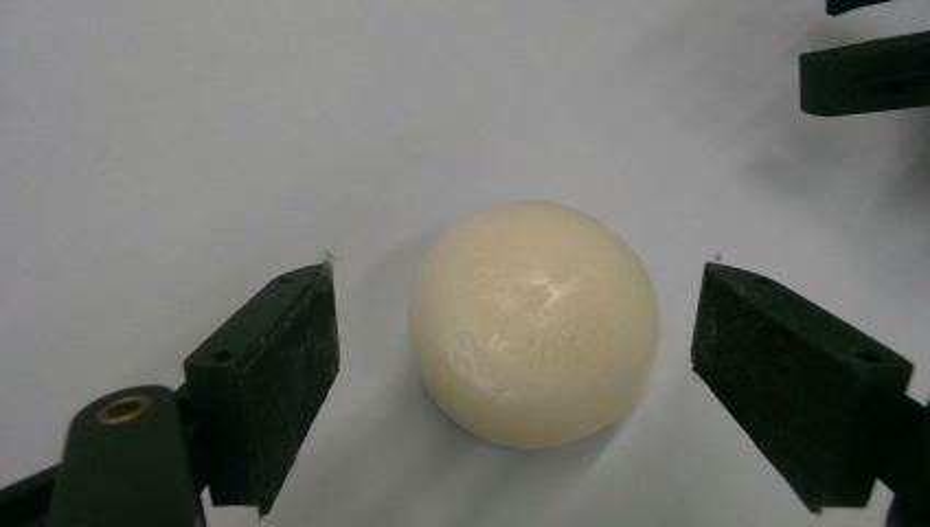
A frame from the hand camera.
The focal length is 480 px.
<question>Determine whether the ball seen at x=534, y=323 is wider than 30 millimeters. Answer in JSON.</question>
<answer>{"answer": true}</answer>
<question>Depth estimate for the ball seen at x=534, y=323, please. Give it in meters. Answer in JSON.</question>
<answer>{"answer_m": 0.115}</answer>
